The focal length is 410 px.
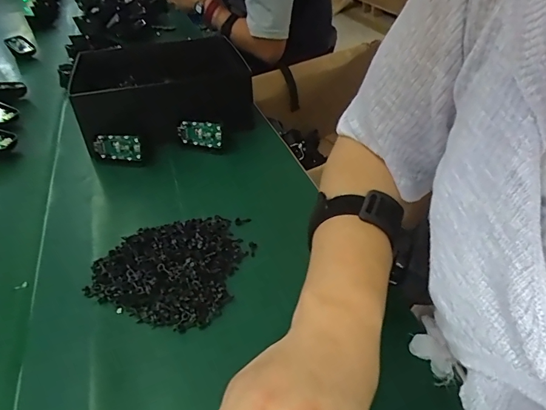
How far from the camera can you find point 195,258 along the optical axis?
37.3 cm

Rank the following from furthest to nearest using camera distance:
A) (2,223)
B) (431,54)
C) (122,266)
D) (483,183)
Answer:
(2,223) → (122,266) → (431,54) → (483,183)

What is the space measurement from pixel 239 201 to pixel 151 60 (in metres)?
0.261

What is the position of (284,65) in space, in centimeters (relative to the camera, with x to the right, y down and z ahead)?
(2.8, -33.5, 98.8)

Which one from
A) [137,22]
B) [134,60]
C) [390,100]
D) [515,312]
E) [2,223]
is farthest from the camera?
[2,223]

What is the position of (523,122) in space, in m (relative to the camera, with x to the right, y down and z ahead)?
(0.099, -0.033, 0.162)

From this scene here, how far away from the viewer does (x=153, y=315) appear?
1.098 ft

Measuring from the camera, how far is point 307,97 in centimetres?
105.4

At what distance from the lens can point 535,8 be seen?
0.524 ft

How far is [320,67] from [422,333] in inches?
33.67

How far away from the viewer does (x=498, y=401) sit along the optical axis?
7.00 inches

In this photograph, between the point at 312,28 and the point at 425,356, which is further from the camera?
the point at 312,28

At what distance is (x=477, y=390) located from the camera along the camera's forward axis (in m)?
0.189

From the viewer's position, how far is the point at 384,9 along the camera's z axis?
261.9 centimetres

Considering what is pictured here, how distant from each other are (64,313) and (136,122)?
0.303 meters

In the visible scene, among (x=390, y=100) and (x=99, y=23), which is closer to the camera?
(x=390, y=100)

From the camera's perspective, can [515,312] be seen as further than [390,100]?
No

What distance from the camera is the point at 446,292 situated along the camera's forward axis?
201 millimetres

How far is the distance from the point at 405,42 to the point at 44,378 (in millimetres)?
653

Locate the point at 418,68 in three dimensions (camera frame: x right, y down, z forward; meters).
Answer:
(0.091, -0.085, 0.256)

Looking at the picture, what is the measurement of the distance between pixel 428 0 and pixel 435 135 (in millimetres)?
84

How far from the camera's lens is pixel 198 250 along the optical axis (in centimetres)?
37.9

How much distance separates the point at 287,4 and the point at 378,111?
689 millimetres
